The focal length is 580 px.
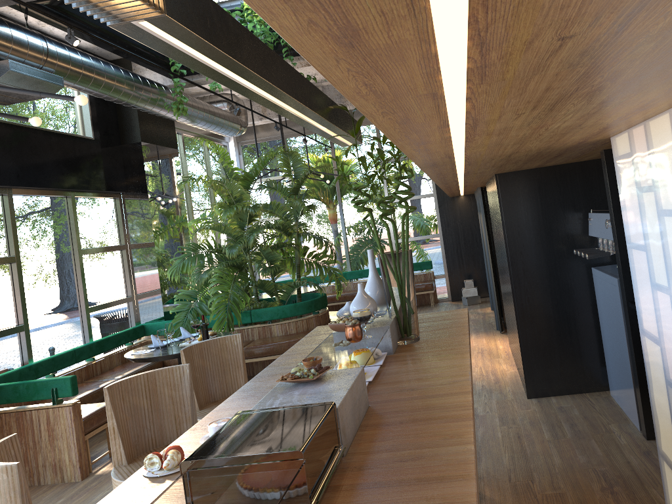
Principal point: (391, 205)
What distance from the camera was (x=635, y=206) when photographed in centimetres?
291

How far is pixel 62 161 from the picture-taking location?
6693 mm

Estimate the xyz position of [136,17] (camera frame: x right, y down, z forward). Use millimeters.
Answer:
(-612, -450, 1394)

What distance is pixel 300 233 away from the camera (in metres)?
8.34

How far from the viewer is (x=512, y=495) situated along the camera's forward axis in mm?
3514

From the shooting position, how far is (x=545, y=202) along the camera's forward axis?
5.17m

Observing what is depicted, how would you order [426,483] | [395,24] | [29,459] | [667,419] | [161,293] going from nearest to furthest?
1. [395,24]
2. [426,483]
3. [667,419]
4. [29,459]
5. [161,293]

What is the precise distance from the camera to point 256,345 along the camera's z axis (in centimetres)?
708

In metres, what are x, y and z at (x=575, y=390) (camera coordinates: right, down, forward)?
(1.62, 1.63, 5.13)

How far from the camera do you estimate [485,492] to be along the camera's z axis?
360cm

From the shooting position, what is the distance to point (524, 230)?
5199 millimetres

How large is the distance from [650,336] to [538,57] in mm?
2320

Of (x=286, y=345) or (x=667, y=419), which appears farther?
(x=286, y=345)

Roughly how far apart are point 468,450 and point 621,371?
3175mm

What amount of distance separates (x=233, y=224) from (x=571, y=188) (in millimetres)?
4920

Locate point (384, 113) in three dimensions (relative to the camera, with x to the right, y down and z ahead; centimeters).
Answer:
(-2, -24, 150)

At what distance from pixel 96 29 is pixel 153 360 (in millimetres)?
3337

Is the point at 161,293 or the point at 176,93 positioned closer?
the point at 176,93

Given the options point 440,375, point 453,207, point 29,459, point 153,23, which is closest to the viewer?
point 153,23

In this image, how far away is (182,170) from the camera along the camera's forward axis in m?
9.90

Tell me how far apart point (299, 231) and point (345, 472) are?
6898 millimetres

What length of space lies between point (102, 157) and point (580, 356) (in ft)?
20.2
